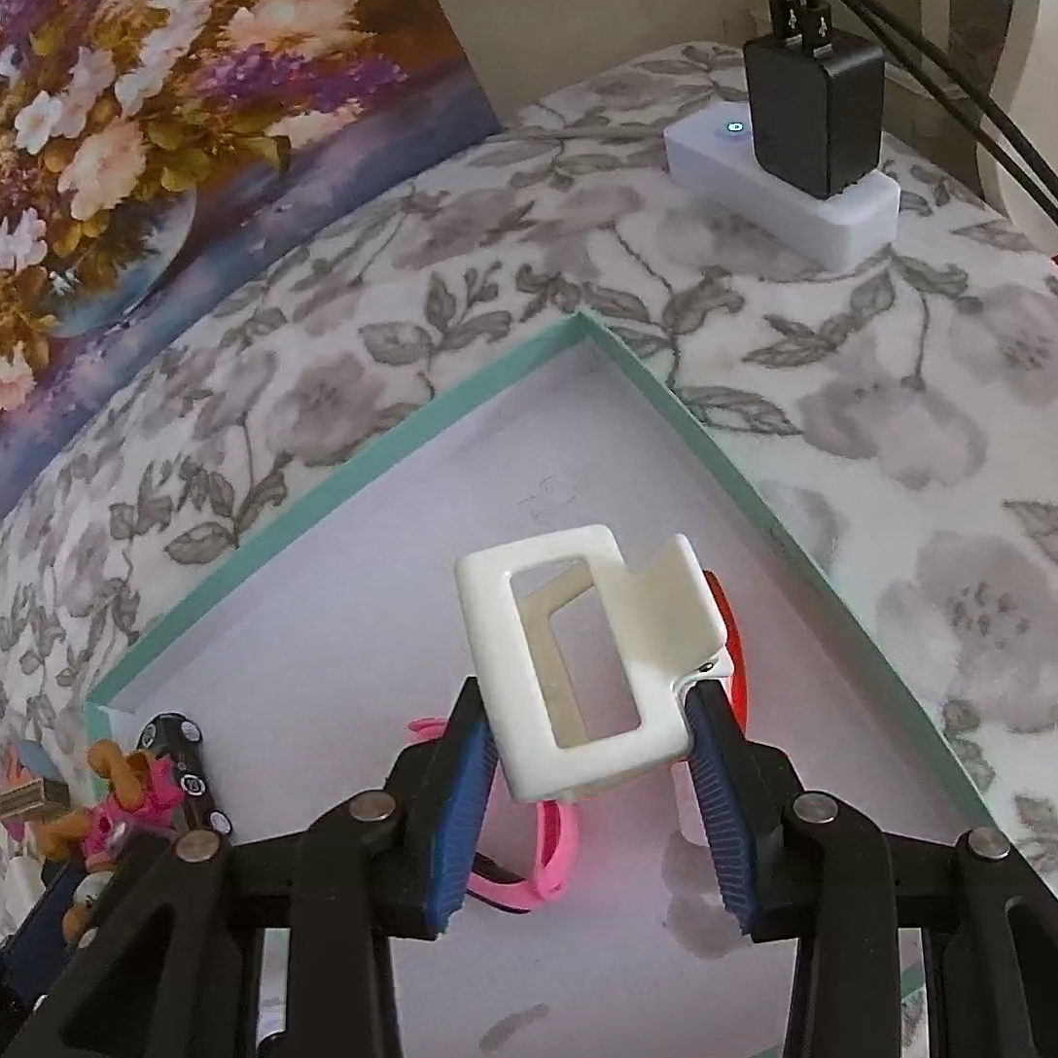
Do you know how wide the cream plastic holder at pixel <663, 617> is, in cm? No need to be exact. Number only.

5

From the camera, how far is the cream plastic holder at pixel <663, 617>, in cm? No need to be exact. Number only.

11

